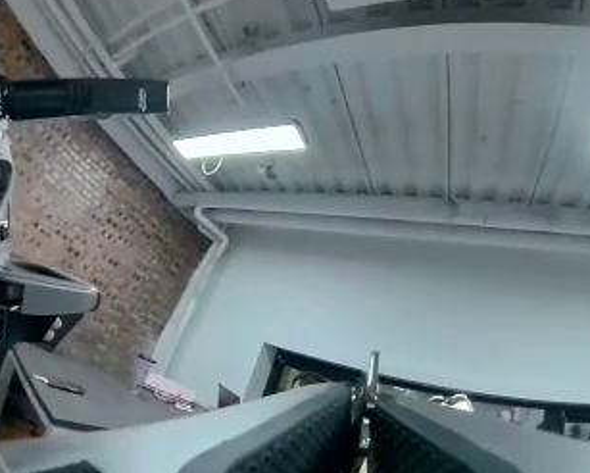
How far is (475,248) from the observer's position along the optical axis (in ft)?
7.34

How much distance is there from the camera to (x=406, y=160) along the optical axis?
217.0 centimetres

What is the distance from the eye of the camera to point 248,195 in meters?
2.76

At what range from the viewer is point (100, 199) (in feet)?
8.31

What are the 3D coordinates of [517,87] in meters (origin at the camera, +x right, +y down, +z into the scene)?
(1.278, -0.908, 1.275)

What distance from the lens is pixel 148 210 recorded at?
116.49 inches

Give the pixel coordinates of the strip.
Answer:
(373, 370)

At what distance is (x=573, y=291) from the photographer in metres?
1.65

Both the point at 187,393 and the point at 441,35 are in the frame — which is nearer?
the point at 441,35

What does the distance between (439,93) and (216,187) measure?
2.59 m

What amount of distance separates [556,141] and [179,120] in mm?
3213

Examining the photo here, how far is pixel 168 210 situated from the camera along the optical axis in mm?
3153

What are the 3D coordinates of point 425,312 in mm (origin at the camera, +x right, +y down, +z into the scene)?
(1052, 638, 2175)

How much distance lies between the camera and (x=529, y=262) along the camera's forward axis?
1950 millimetres

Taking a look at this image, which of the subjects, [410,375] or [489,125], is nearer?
[489,125]

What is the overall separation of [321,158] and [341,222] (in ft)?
2.06

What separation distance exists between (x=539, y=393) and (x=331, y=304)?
6.062ft

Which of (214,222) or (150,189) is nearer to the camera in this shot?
(150,189)
